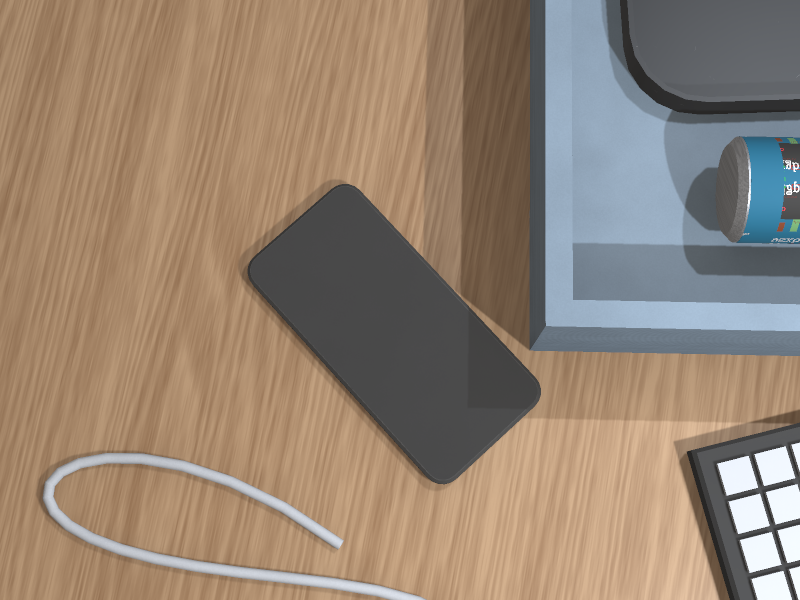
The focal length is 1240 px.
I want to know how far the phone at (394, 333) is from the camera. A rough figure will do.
25 inches

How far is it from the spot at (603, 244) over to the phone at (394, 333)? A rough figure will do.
5 inches

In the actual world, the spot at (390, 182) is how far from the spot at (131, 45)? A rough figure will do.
6 inches

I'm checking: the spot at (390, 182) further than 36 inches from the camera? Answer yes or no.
no

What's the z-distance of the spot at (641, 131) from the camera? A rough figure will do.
26 inches

